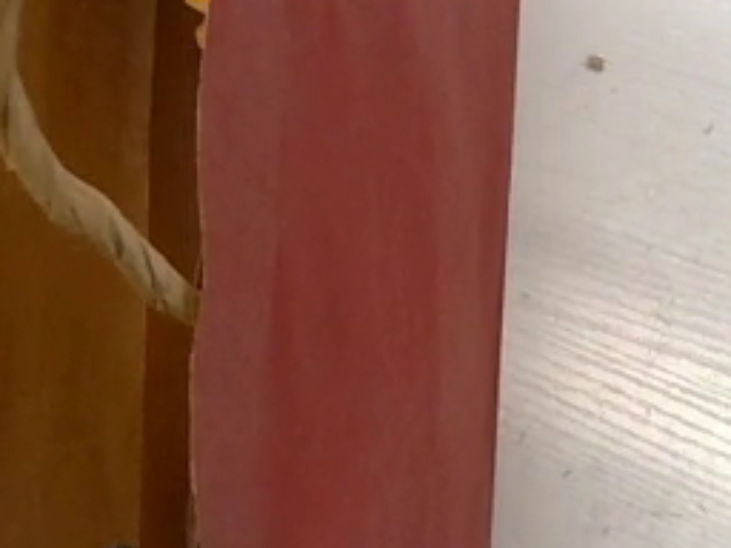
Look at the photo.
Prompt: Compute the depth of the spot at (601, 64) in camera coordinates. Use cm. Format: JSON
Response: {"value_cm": 40.0}

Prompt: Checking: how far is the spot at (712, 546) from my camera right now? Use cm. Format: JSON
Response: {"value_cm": 36.3}

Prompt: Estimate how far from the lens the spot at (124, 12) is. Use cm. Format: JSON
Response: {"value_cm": 36.0}

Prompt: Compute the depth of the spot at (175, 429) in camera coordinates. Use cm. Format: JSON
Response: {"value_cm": 34.4}

